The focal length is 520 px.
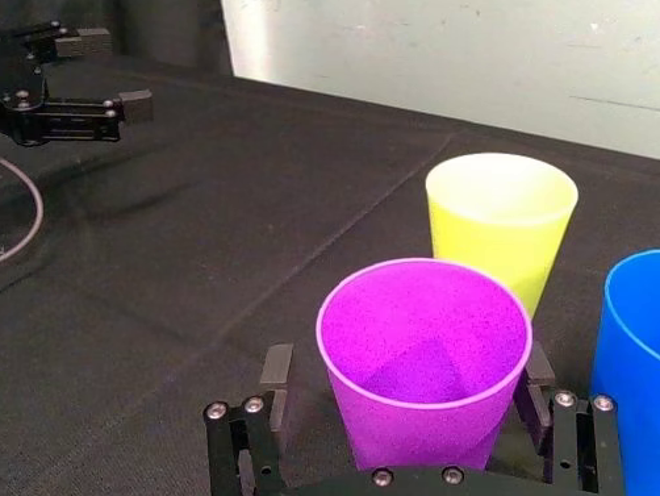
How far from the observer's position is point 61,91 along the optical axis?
0.652 m

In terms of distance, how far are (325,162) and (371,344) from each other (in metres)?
0.261

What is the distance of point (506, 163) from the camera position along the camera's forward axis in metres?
0.237

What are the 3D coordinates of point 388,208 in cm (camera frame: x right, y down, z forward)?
(4.2, -2.8, 36.8)

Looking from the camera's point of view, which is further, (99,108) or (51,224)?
(51,224)

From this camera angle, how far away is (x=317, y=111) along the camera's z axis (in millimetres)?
541

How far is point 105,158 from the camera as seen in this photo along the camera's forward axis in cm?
47.6

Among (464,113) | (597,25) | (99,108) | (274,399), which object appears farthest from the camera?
(464,113)

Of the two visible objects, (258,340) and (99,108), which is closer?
(258,340)

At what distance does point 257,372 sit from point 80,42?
0.260 m

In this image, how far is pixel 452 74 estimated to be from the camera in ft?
2.506

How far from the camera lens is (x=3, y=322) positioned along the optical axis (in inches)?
11.66

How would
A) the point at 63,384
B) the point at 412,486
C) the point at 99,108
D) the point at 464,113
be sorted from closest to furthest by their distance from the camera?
the point at 412,486, the point at 63,384, the point at 99,108, the point at 464,113

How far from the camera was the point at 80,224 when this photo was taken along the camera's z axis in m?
0.380

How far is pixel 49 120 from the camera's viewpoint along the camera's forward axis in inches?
11.92

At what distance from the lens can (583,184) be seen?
0.374m

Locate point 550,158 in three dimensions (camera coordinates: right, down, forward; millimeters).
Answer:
(180, -73, 411)

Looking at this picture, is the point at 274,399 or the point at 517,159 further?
the point at 517,159

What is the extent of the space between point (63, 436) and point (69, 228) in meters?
0.188

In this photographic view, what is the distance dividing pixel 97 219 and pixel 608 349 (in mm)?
347

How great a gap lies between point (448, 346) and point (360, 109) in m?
0.384

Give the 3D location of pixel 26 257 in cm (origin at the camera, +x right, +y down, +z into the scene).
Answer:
(-19.6, 0.6, 35.0)

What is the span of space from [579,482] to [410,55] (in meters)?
0.755
